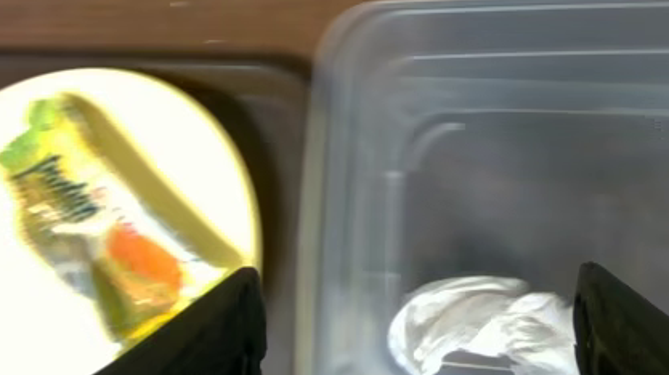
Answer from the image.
The sideways and vertical offset from the gripper's axis to the yellow plate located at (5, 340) is 0.185 metres left and 0.118 metres down.
For the fingertips to be even with the yellow plate, the arm must advance 0.100 metres.
